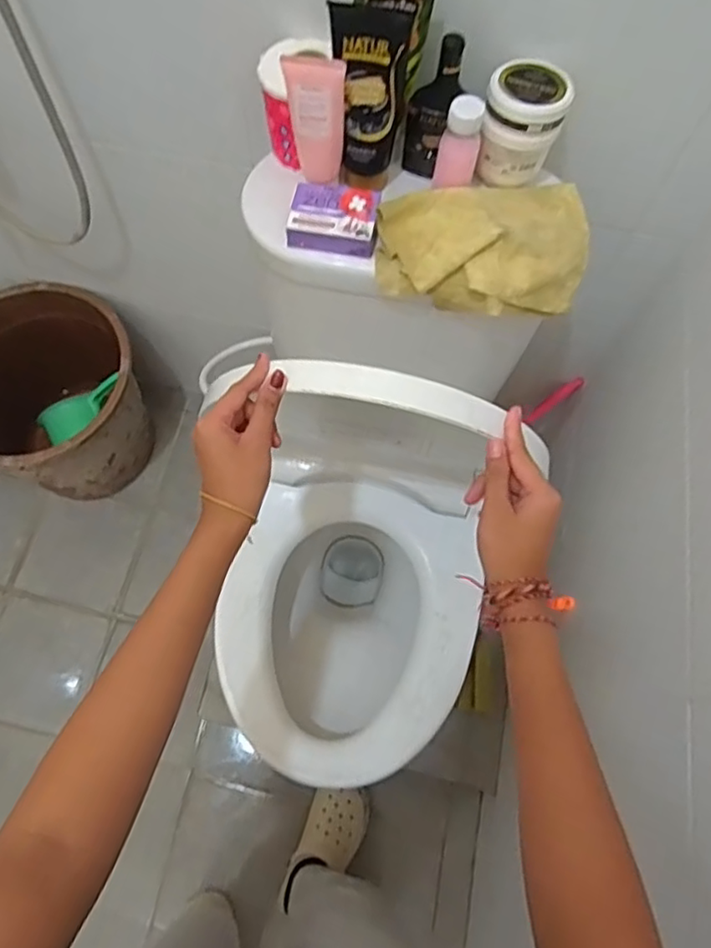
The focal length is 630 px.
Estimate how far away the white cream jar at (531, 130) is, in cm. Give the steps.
Edges: (534, 59), (517, 187)
Real size ~ 13.2 cm
Size in the image = sqrt((534 - 517)**2 + (187 - 59)**2) = 129 px
Distance from the camera = focal length * real size / size in the image = 630 * 13.2 / 129 = 64.5 cm
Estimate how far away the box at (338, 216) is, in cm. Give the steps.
Edges: (289, 213), (376, 225)
Real size ~ 9.2 cm
Size in the image = sqrt((376 - 289)**2 + (225 - 213)**2) = 88 px
Distance from the camera = focal length * real size / size in the image = 630 * 9.2 / 88 = 65.9 cm
